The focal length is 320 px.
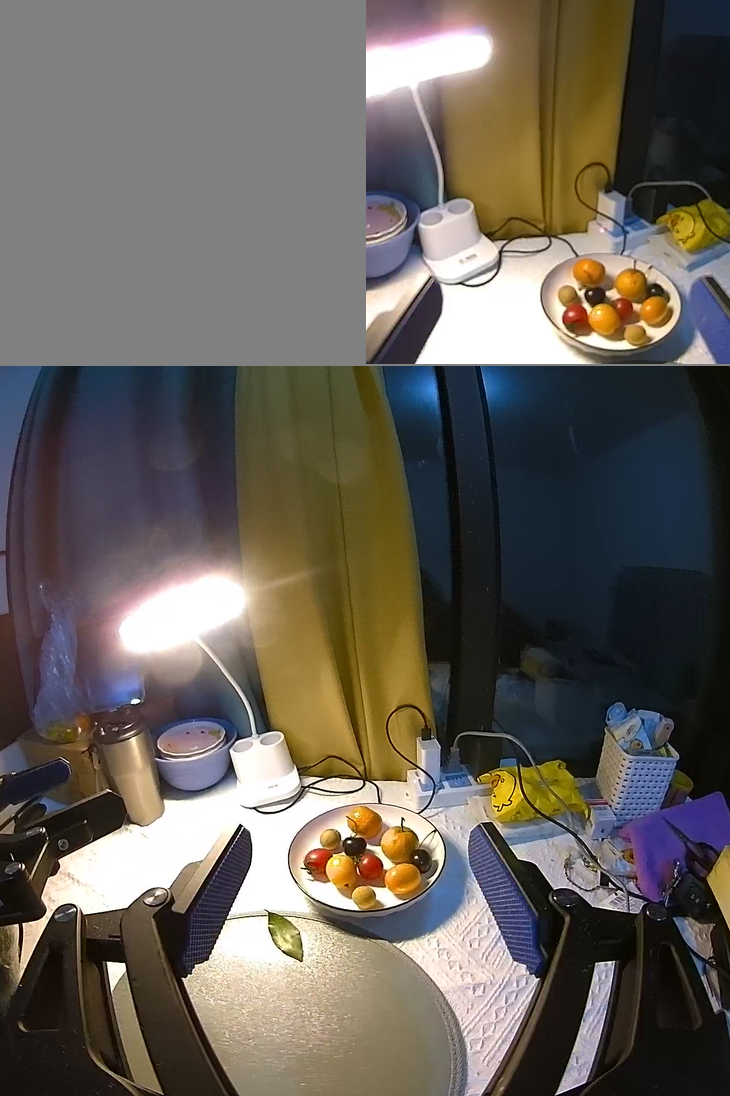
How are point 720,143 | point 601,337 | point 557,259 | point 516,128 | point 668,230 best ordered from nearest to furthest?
point 601,337 → point 516,128 → point 557,259 → point 668,230 → point 720,143

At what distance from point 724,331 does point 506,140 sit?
15.66 inches

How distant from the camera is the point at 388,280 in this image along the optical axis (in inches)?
15.94

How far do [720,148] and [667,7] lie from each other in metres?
0.351

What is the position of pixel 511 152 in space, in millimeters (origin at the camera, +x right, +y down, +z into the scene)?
(-53, -43, 459)

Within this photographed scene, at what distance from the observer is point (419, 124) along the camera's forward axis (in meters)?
0.387

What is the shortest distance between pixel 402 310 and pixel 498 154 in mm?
380

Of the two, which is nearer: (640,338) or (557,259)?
(640,338)

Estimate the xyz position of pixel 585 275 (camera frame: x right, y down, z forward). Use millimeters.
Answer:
(47, 120, 401)

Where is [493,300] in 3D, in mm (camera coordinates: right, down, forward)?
(-72, 153, 395)

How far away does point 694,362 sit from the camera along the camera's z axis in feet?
0.978

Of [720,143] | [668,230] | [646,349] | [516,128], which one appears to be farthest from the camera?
[720,143]

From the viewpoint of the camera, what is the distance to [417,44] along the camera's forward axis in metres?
0.240

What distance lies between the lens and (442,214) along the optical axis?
448 mm

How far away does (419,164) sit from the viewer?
0.416 meters

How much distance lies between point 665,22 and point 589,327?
0.516 metres

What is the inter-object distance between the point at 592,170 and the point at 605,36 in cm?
20.8

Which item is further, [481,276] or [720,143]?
[720,143]

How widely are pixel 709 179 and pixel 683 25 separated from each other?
362mm

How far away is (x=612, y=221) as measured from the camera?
515mm

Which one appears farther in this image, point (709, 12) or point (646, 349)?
point (709, 12)

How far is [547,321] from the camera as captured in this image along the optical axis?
36.7 cm

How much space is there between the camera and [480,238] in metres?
0.490
